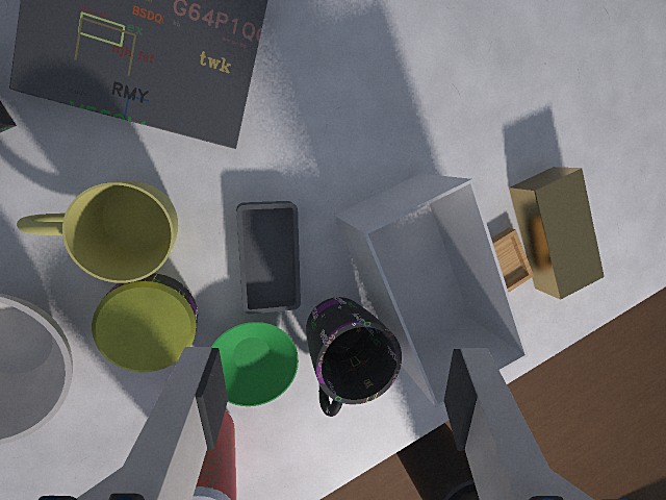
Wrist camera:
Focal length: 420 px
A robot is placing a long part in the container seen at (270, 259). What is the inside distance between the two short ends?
0.095 meters
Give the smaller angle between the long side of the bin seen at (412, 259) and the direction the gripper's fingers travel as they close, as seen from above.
66 degrees
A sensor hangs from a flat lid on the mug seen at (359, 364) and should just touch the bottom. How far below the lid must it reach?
0.081 meters
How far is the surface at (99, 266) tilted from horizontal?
89 degrees
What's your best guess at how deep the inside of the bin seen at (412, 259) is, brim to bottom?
0.095 meters
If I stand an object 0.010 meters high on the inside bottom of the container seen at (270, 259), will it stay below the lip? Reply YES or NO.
YES
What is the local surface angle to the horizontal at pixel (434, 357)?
90 degrees
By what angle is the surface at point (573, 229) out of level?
0 degrees
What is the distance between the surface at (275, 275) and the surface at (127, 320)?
0.136 meters
